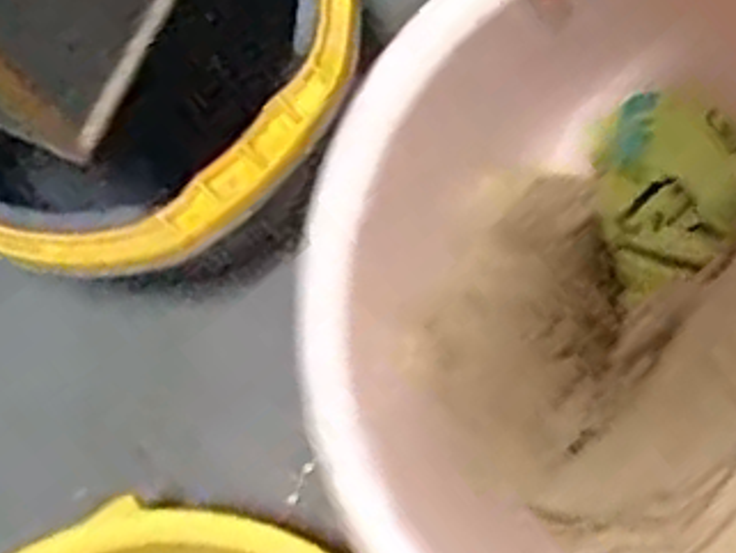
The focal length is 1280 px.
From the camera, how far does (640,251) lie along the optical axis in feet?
1.953

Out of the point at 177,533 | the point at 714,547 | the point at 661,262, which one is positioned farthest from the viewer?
the point at 177,533

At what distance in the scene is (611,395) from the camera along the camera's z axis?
54.2 centimetres

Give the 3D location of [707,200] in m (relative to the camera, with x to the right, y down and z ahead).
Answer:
(0.164, -0.037, 0.610)

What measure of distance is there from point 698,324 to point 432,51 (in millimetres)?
171

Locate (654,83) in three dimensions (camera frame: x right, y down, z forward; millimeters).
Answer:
(143, -96, 632)

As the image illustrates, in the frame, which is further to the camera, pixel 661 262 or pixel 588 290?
pixel 588 290

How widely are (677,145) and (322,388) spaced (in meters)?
0.211

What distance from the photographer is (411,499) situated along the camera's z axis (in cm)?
62.9

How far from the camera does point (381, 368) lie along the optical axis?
63.5 cm

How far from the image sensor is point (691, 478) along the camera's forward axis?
0.548 metres

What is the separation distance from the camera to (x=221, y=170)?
24.50 inches

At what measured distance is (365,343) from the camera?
2.105ft

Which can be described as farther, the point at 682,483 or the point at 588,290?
the point at 588,290

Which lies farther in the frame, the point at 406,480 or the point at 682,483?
the point at 406,480

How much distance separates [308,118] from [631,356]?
198 mm

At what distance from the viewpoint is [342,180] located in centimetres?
60.6

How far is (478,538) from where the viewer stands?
2.050 ft

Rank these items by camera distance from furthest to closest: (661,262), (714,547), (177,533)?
(177,533)
(661,262)
(714,547)

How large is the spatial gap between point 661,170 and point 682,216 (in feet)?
0.113

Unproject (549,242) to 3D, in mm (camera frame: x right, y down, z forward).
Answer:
(93, -18, 656)

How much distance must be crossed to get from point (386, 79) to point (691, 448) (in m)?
0.215

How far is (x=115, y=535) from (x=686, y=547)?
287 mm
